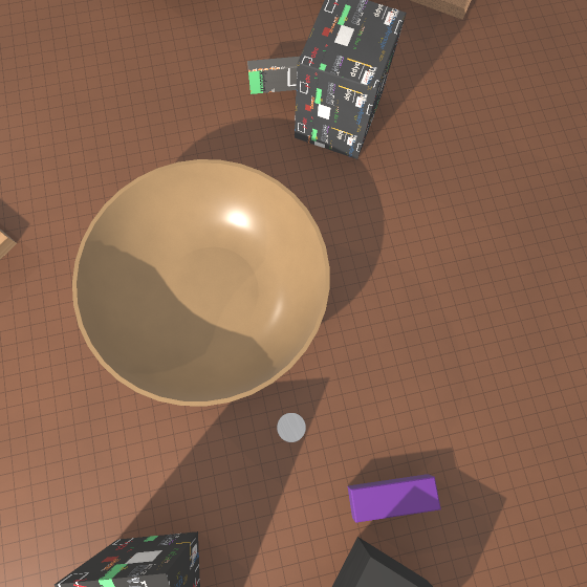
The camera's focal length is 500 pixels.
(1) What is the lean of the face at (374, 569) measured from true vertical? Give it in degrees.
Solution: about 90°
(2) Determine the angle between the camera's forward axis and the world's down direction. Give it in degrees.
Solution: about 14°
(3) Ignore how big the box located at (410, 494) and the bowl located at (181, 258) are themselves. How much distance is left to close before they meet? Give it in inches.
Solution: about 3.8 in
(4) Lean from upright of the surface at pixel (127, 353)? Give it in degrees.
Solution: about 37°
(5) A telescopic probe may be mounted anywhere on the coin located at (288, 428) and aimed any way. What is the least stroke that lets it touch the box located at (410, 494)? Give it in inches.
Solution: about 1.9 in
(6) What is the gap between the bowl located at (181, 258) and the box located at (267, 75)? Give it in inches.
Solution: about 3.8 in
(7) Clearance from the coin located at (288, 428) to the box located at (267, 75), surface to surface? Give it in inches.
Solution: about 11.0 in
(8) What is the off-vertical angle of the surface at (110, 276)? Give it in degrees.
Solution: about 40°
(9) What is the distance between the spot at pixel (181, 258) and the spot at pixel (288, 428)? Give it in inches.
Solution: about 6.3 in
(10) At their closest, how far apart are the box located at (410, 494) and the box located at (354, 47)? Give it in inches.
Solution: about 10.3 in
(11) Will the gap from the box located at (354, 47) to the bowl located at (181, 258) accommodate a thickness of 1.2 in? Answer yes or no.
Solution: yes
